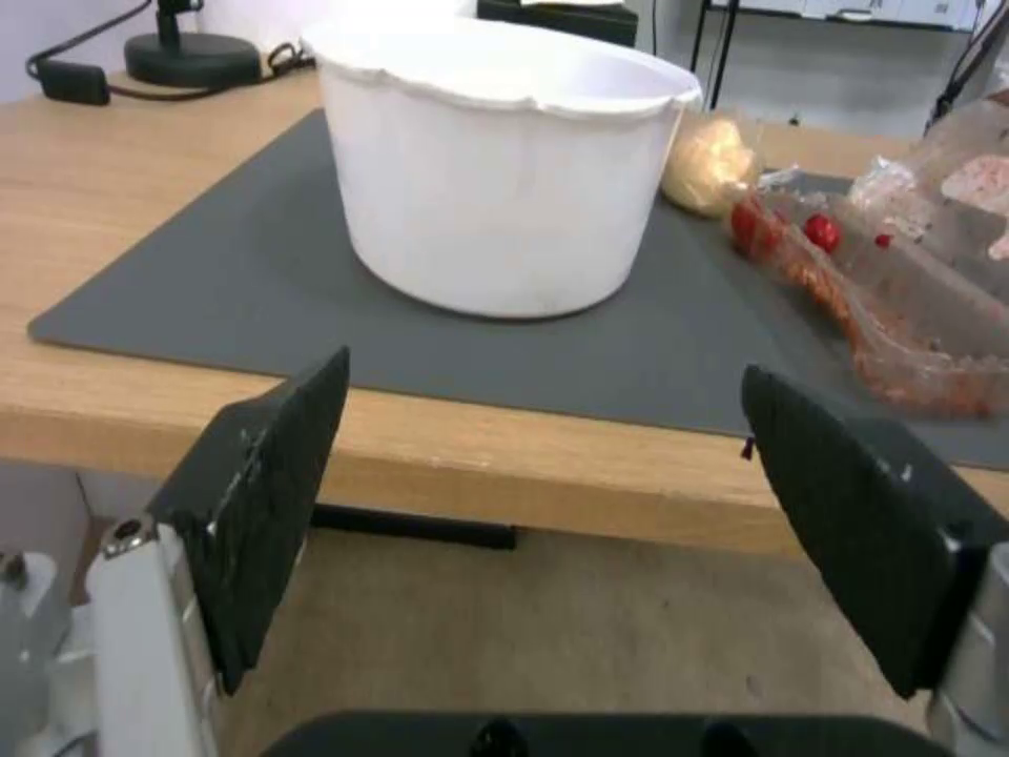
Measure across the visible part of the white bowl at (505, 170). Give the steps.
Real size ≈ 17.3 cm
Opposite edges: (333, 145), (653, 193)
Apparent size = √((653 - 333)² + (193 - 145)²) = 324 px
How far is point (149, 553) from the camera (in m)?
0.070
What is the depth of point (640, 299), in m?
0.318
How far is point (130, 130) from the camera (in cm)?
43.7
